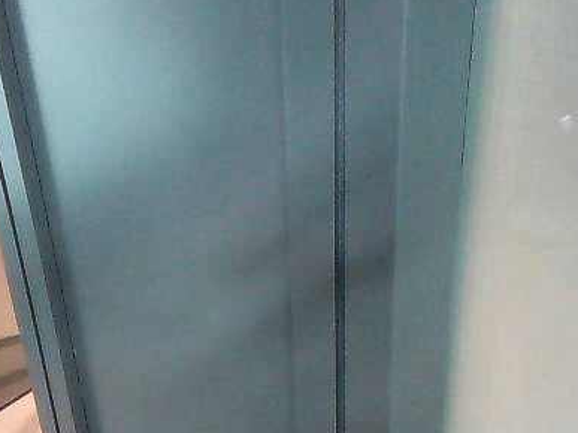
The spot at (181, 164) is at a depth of 0.357 metres.
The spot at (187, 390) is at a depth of 0.433 metres.
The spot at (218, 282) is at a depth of 0.376 metres.
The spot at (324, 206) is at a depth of 0.313 metres.
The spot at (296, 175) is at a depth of 0.315 metres.
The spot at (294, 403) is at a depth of 0.378 metres.
